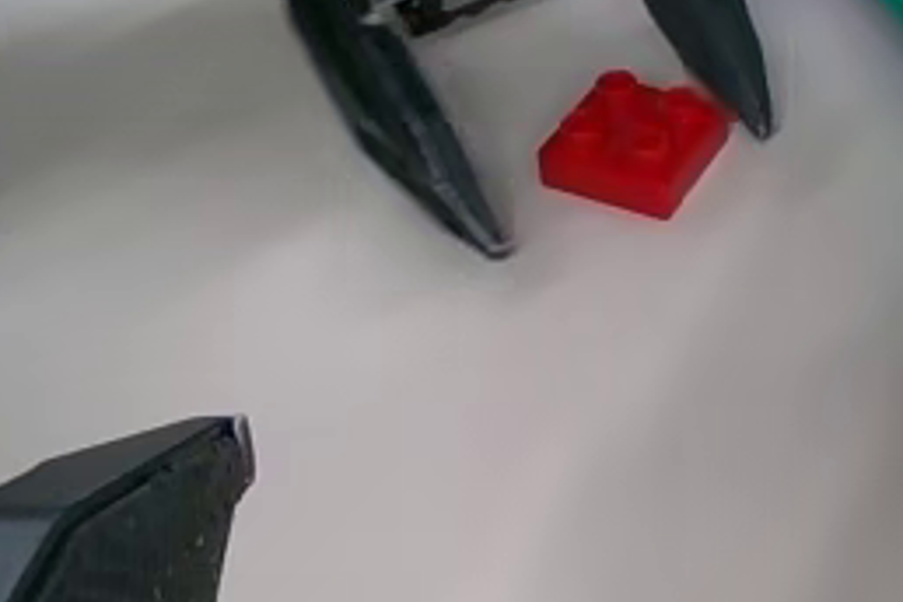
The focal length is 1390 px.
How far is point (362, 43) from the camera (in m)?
0.28
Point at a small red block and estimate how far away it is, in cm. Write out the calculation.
Location: (631, 152)
Opposite edges: (564, 121), (708, 163)
Span in pixels = √((708 - 564)² + (163 - 121)²) = 150 px
Actual span ≈ 3.2 cm
Distance = focal length × actual span / span in pixels = 1390 × 3.2 / 150 = 29.7 cm
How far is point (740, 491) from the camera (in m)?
0.25
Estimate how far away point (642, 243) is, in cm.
29.0
